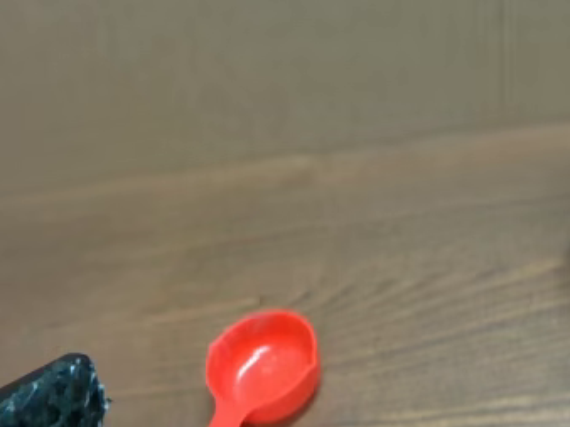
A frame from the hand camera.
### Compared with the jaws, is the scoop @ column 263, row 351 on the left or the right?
left

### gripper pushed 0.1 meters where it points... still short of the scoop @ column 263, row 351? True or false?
True

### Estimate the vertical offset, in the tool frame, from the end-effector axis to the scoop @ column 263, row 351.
Down by 0.162 meters

